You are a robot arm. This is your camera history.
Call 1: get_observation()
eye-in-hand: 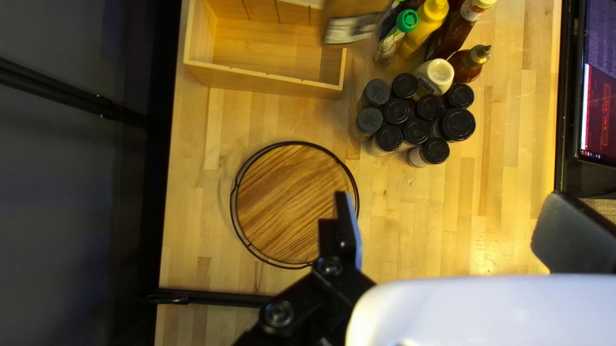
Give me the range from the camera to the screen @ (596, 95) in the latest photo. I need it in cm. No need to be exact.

67

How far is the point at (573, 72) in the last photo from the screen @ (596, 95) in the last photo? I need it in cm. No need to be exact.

7

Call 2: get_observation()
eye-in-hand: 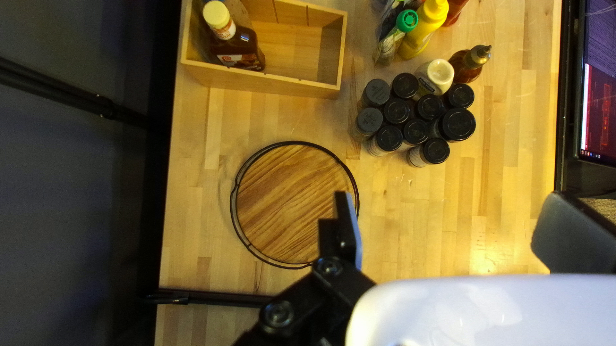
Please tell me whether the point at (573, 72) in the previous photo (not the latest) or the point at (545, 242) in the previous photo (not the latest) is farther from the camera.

point at (573, 72) in the previous photo (not the latest)

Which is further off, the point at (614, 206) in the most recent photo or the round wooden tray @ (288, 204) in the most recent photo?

point at (614, 206) in the most recent photo

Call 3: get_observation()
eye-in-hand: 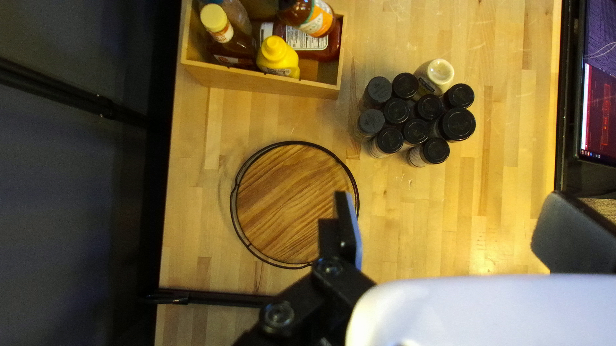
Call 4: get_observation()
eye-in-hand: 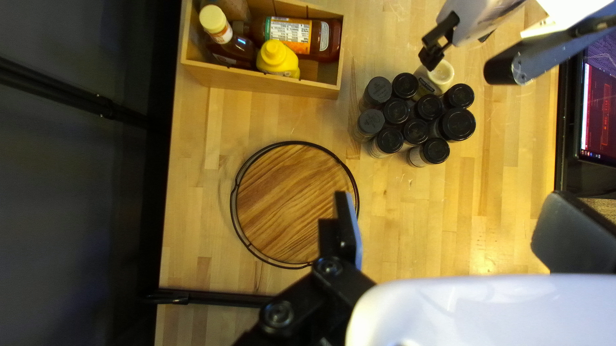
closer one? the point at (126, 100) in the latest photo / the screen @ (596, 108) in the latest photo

screen @ (596, 108) in the latest photo

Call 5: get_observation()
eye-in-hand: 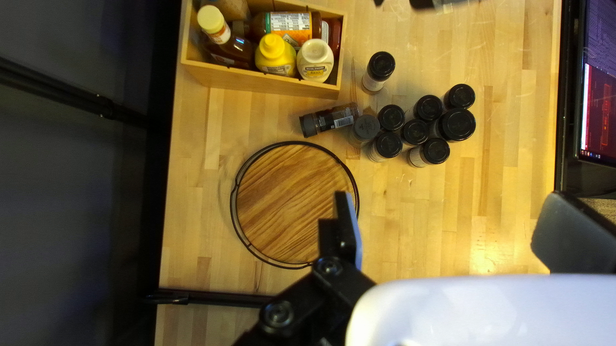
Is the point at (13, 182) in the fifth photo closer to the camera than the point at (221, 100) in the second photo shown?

Yes

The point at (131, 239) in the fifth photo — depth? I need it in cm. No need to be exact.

82

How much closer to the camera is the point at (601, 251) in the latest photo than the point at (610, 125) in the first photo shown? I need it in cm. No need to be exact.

58

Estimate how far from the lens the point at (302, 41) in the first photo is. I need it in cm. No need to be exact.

67

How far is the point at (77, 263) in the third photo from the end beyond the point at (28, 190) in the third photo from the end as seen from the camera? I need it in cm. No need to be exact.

11

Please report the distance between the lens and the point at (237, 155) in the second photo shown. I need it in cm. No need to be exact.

68

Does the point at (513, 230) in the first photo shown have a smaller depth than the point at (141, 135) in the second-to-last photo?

Yes

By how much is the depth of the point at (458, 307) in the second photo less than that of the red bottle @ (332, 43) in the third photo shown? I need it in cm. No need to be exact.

55

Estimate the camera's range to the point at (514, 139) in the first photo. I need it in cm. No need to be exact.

67

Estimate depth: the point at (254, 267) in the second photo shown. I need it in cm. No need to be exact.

67

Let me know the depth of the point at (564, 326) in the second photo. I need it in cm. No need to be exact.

7

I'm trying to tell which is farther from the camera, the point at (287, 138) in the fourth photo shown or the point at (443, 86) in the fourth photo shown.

point at (287, 138) in the fourth photo shown

